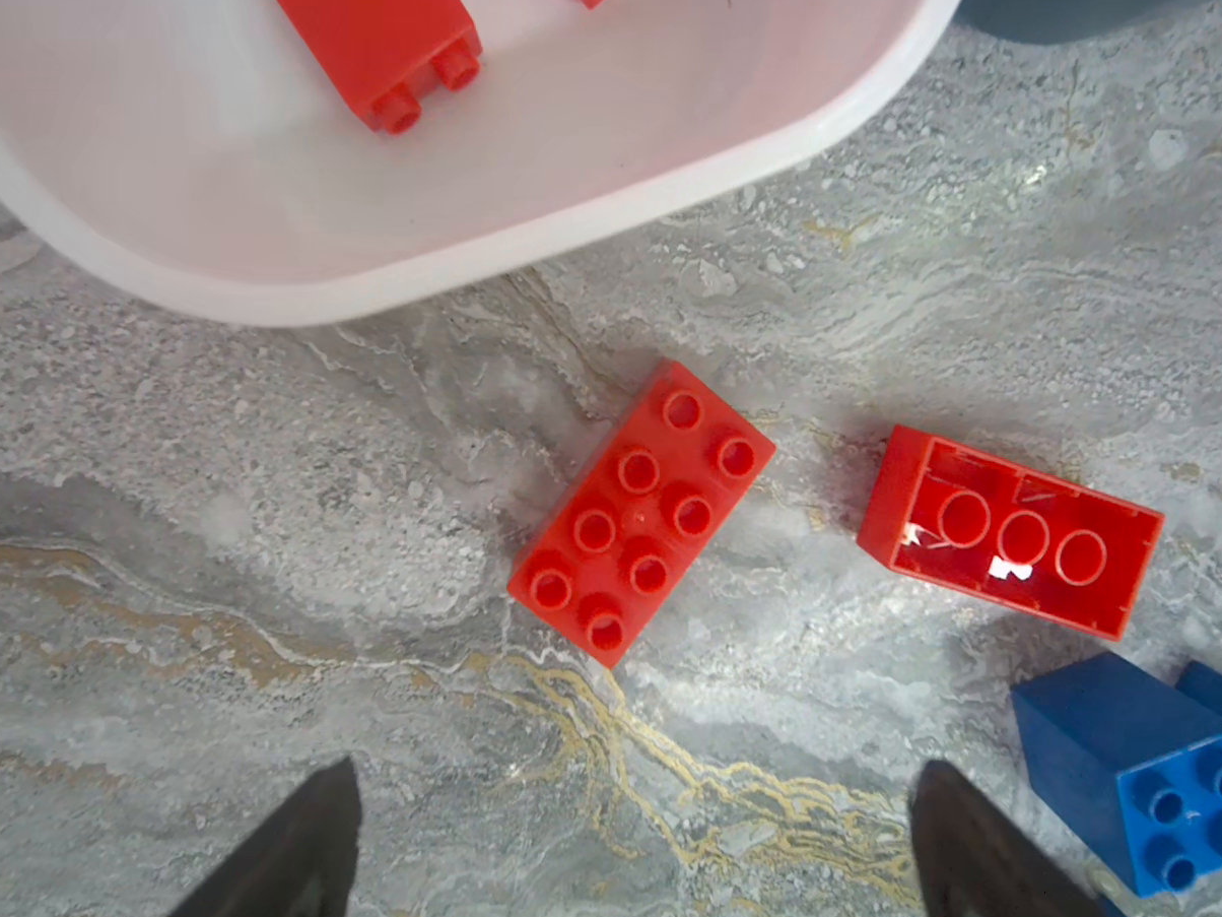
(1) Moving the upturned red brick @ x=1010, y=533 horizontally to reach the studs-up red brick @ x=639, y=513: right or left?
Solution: left
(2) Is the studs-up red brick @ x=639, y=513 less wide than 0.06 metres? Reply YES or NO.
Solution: YES
